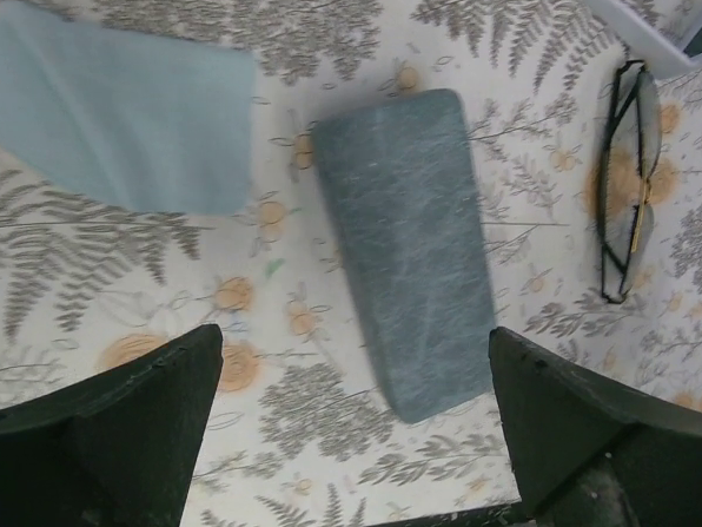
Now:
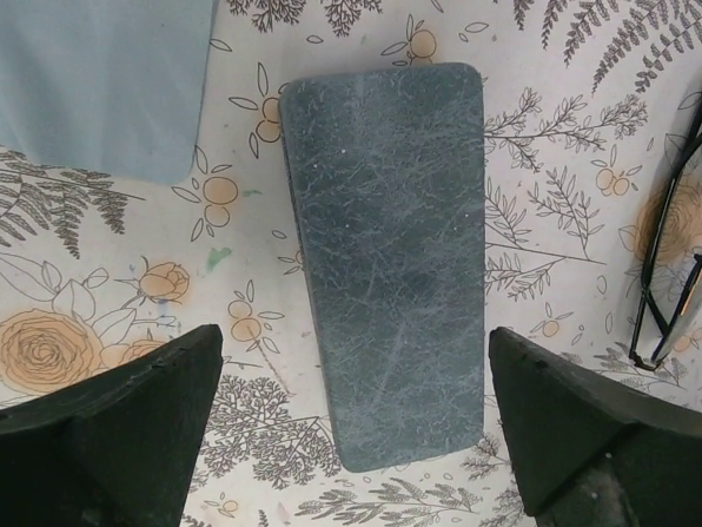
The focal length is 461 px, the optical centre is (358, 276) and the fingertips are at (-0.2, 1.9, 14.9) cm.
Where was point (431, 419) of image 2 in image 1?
[463, 366]
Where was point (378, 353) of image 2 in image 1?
[416, 317]
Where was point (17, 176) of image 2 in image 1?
[112, 225]
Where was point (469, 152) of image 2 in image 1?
[462, 151]
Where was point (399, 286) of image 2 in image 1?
[425, 261]
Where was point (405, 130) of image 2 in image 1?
[415, 142]
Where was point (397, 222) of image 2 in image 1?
[418, 211]
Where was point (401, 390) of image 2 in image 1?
[437, 346]
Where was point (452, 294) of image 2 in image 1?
[465, 261]
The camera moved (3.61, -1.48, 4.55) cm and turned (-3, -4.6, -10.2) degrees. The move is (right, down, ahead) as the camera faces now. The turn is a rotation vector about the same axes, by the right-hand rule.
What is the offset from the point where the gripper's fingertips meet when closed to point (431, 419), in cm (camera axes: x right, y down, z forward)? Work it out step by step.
In image 1: (463, 366)
Lens distortion: small
With the camera's turn undone = (463, 366) rotated by (3, 4.6, 10.2) degrees = (485, 363)
Shift in y = 363 - 419 = -56 px
Pixels from centre = 363 - 276 = 87 px
Depth = (focal length · move down - pixels from centre · move ahead) / shift = (461 · (-1.48) - 87 · 4.55) / (-56) = (-682.28 - 395.85) / (-56) = -1078.13 / (-56) = 19.3 cm
Right of the camera = (x - centre x) · depth / focal length = (431 - 358) · 19.3 / 461 = 3.1 cm
Down from the camera = (y - centre y) · depth / focal length = (419 - 276) · 19.3 / 461 = 6.0 cm
From the fingertips = (right, down, depth) - fingertips = (3.1, 6.0, 19.3) - (-0.2, 1.9, 14.9) = (3.3, 4.1, 4.4) cm
Between the fingers? no
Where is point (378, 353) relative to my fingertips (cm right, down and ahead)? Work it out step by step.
In image 1: (416, 317)
Lens distortion: small
With the camera's turn undone = (416, 317) rotated by (3, 4.6, 10.2) degrees = (447, 306)
Shift in x = 447 - 378 = 69 px
Pixels from centre = 447 - 358 = 89 px
Depth = (focal length · move right - pixels from centre · move ahead) / shift = (461 · 3.61 - 89 · 4.55) / 69 = (1664.21 - 404.95) / 69 = 1259.26 / 69 = 18.3 cm
Right of the camera = (x - centre x) · depth / focal length = (378 - 358) · 18.3 / 461 = 0.8 cm
Down from the camera = (y - centre y) · depth / focal length = (353 - 276) · 18.3 / 461 = 3.1 cm
From the fingertips = (right, down, depth) - fingertips = (0.8, 3.1, 18.3) - (-0.2, 1.9, 14.9) = (1.0, 1.2, 3.4) cm
Between the fingers? no
